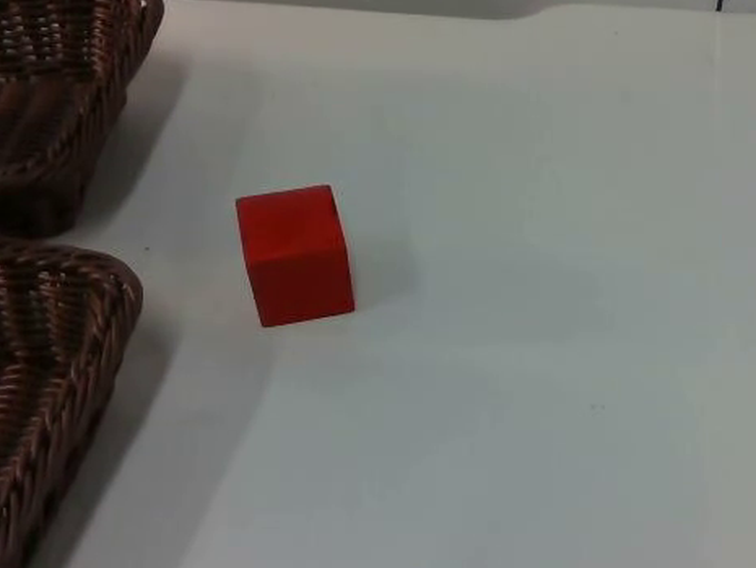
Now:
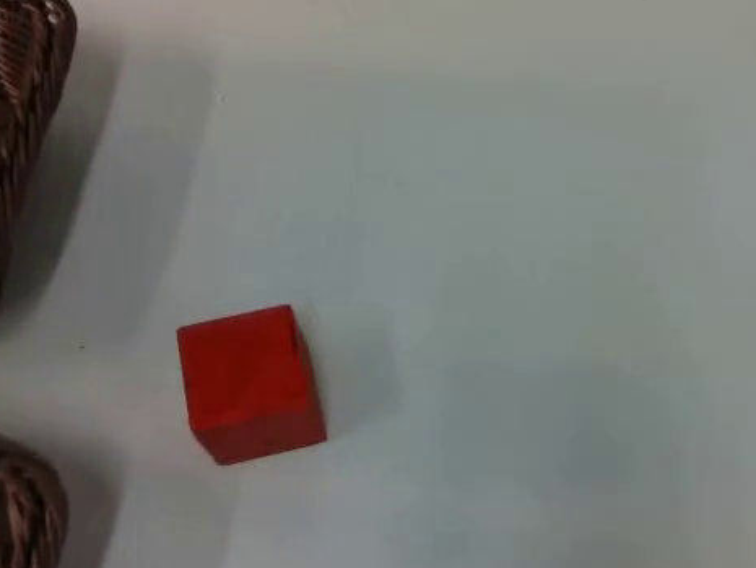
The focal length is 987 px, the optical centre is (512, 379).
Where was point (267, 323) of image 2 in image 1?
[312, 195]
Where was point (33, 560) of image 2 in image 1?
[112, 324]
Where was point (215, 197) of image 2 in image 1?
[264, 155]
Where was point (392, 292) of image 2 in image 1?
[413, 214]
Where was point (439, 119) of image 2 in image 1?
[452, 108]
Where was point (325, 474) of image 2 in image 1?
[355, 334]
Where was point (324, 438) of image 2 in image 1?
[353, 308]
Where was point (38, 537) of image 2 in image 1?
[117, 310]
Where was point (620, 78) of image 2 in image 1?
[599, 84]
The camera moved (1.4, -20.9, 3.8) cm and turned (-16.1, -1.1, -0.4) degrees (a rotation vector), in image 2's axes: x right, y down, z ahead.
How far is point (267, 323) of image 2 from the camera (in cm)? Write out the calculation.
Same point in image 1: (312, 195)
Lens distortion: small
With the camera's turn undone = (312, 195) rotated by (16.1, 1.1, 0.4) degrees = (315, -117)
Parallax in y = -117 − 323 = -440 px
Pixels from centre = -117 − 379 = -496 px
Depth = (focal length × move down − pixels from centre × move ahead) / parallax = (987 × (-20.9) − (-496) × 3.8) / (-440) = (-20628.3 − (-1884.8)) / (-440) = -18743.5 / (-440) = 42.6 cm
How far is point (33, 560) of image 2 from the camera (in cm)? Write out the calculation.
Same point in image 1: (112, 324)
Lens distortion: small
With the camera's turn undone = (112, 324) rotated by (16.1, 1.1, 0.4) degrees = (113, 32)
Parallax in y = 32 − 560 = -528 px
Pixels from centre = 32 − 379 = -347 px
Depth = (focal length × move down − pixels from centre × move ahead) / parallax = (987 × (-20.9) − (-347) × 3.8) / (-528) = (-20628.3 − (-1318.6)) / (-528) = -19309.7 / (-528) = 36.6 cm
